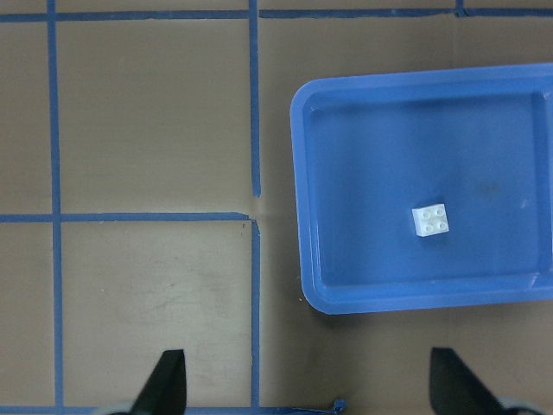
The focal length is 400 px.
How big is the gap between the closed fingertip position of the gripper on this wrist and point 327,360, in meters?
0.36

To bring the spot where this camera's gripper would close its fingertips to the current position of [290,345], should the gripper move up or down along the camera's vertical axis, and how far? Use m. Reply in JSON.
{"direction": "down", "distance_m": 0.109}

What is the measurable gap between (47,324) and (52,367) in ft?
0.17

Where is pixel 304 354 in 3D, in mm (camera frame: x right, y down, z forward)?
(32, 177, 489)

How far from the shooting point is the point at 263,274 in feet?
1.59

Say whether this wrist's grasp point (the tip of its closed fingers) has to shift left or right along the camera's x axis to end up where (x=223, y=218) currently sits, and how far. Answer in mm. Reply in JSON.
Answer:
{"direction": "left", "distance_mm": 79}

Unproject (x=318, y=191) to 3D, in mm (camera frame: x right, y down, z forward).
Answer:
(48, -21, 481)

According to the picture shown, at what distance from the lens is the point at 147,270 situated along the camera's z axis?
19.07 inches

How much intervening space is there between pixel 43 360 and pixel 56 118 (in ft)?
0.96

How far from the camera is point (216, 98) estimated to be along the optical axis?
478mm

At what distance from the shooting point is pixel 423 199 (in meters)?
0.48

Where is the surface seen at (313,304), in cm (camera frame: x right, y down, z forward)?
(3.9, 10.8, 45.5)

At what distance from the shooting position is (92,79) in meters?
0.48

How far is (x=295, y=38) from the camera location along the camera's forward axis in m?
0.48

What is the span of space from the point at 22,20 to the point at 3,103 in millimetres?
101

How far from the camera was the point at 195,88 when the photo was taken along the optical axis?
47.8 centimetres

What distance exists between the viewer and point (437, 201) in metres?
0.48

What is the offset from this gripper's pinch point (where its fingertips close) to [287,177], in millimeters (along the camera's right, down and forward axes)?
(-2, -95, 322)

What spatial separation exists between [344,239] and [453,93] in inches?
8.44

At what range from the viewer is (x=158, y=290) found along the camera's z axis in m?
0.48

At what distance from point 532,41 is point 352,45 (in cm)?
21.7

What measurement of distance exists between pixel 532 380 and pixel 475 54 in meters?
0.41
